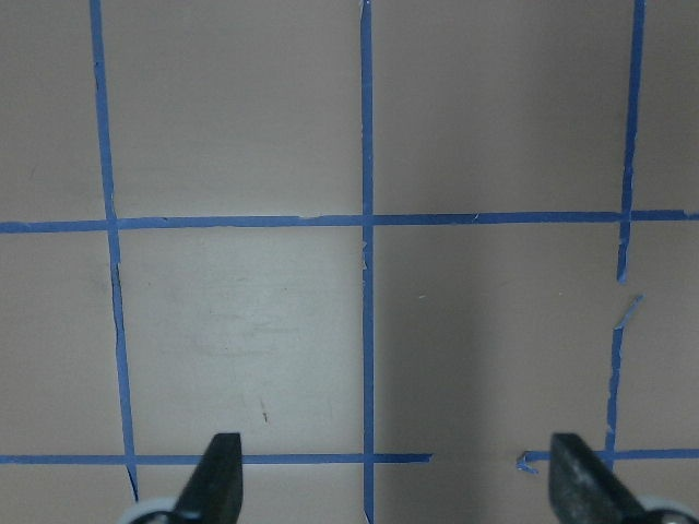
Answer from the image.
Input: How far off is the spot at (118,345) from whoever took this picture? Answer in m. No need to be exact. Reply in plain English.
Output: The spot at (118,345) lies at roughly 0.50 meters from the camera.
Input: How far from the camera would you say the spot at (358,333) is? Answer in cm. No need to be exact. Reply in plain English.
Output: The estimated depth of the spot at (358,333) from the camera is 49 centimeters.
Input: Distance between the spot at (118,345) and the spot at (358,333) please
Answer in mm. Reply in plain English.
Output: Taking depth into account, the spot at (118,345) and the spot at (358,333) are 236 millimeters apart.
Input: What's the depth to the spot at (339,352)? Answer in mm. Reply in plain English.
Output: Looking through the camera, the spot at (339,352) is about 495 millimeters away.
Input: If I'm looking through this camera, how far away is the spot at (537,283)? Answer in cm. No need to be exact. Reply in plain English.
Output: The distance from the camera to the spot at (537,283) is 48 centimeters.
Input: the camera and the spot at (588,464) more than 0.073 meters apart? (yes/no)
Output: yes
